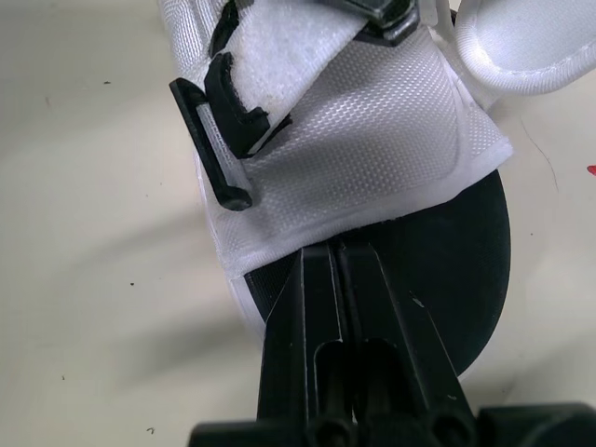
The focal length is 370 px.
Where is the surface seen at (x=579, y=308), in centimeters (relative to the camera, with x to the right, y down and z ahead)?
(9.7, 2.8, 12.2)

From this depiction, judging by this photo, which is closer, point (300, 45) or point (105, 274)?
point (300, 45)

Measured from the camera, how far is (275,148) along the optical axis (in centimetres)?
8.6

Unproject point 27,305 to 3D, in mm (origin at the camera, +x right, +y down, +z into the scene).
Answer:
(-77, 23, 103)

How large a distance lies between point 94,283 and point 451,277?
10.7cm

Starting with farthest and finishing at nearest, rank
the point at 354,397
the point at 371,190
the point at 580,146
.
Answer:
the point at 580,146 > the point at 371,190 > the point at 354,397

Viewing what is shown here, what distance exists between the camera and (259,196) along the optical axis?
0.291 feet

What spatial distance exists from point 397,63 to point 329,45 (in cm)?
3.9

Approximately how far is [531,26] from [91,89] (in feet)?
0.48

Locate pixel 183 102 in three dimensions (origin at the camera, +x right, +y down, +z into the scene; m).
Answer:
(-0.024, -0.025, 0.075)

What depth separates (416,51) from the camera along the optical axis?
0.10m

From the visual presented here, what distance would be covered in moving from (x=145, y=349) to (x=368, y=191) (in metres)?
0.07

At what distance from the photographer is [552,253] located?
13.0cm

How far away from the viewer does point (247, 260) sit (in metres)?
0.10

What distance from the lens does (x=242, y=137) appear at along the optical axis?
7.5cm

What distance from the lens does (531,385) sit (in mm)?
108

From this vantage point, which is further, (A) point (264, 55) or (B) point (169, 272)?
(B) point (169, 272)

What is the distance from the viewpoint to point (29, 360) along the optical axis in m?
0.10

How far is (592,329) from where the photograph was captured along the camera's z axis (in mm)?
119

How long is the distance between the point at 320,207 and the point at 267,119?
0.03 metres

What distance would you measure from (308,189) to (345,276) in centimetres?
2.3

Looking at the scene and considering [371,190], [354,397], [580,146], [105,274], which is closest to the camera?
[354,397]

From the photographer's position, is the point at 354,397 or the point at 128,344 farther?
the point at 128,344
